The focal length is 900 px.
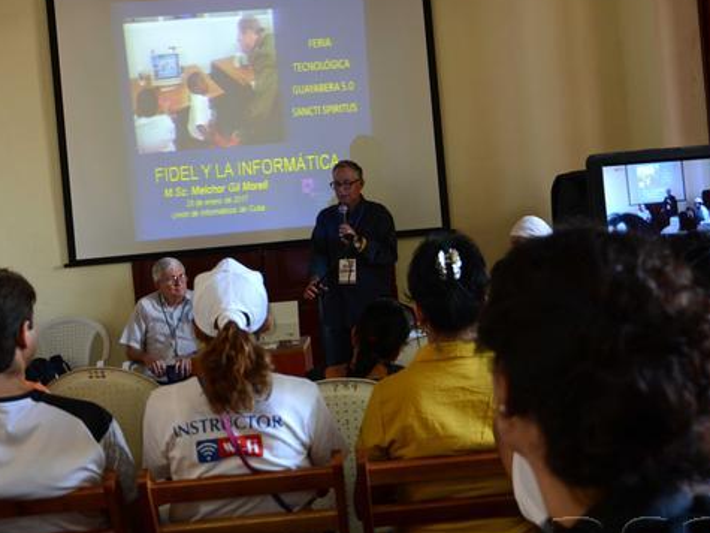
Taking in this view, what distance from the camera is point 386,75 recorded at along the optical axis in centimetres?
579

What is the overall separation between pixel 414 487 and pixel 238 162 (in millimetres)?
4183

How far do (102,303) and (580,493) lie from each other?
538cm

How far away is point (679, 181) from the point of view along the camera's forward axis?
3.46 m

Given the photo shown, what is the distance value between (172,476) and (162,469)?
0.03 metres

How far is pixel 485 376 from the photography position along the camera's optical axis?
1.86 meters

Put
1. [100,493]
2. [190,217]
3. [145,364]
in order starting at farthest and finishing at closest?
[190,217] → [145,364] → [100,493]

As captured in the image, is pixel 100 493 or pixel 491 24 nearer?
pixel 100 493

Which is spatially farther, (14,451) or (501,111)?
(501,111)

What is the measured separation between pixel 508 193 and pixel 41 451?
4.50 m

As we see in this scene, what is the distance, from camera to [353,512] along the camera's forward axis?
228 cm

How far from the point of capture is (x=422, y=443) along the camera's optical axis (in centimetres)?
183

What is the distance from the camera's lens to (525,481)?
1228 mm

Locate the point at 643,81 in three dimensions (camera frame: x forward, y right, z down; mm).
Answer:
(5551, 1754, -1124)

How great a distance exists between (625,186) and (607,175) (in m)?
0.08

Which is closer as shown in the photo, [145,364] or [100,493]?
[100,493]

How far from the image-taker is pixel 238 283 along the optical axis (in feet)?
7.19

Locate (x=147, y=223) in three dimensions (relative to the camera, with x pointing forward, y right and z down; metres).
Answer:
(5.79, -1.35, -0.28)

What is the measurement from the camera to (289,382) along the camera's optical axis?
1984mm

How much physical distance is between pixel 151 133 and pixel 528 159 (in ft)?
8.06

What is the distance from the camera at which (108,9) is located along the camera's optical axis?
5736 mm

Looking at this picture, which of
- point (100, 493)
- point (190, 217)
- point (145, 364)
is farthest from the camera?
point (190, 217)

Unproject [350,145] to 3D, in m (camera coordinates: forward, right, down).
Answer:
(5.79, -0.03, -0.77)
